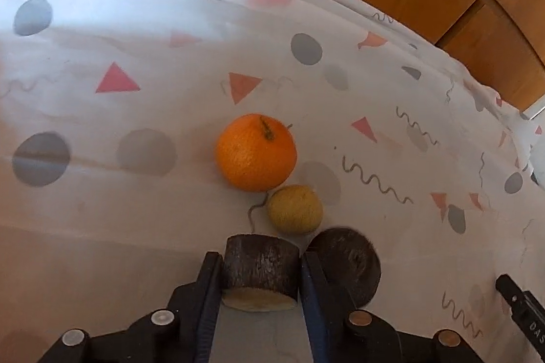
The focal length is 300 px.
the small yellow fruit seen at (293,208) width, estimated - 27 mm
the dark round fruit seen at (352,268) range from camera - 132 mm
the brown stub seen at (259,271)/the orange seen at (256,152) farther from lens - the orange
